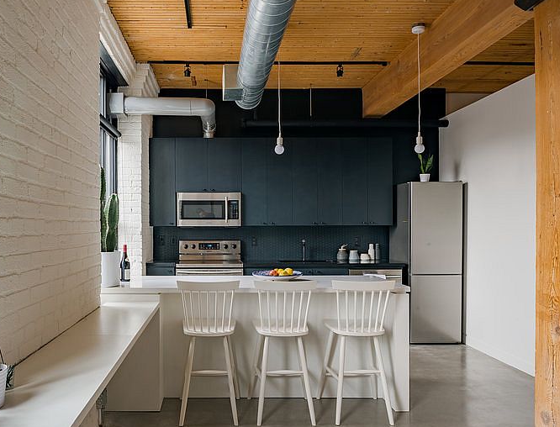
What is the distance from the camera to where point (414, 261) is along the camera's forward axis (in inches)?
264

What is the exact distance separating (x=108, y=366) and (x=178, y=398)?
2444mm

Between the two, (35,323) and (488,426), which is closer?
(35,323)

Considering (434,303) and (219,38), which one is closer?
(219,38)

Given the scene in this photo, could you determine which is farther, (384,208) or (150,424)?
(384,208)

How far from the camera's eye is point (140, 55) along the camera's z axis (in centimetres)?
573

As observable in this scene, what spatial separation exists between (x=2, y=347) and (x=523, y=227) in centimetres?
483

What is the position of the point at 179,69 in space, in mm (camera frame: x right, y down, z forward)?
(-1110, -1588, 6335)

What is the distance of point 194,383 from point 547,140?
2.92 m

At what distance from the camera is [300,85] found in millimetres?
7195

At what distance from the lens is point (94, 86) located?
359 cm

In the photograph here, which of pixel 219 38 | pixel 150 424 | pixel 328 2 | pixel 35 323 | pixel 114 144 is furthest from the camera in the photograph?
pixel 114 144

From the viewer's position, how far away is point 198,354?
438 centimetres

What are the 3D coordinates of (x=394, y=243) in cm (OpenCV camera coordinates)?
(141, 37, 730)

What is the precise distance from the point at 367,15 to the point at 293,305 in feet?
7.87

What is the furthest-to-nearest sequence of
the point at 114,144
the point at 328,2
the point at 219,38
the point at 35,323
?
the point at 114,144 > the point at 219,38 > the point at 328,2 > the point at 35,323

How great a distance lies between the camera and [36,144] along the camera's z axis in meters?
2.39

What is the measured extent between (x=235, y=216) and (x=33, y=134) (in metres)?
4.73

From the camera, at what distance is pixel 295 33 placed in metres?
5.18

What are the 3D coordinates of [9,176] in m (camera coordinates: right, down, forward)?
(-0.99, -0.14, 2.06)

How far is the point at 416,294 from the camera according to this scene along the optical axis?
6.73 metres

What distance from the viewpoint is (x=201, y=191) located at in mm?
7065

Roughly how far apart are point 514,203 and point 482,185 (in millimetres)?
702
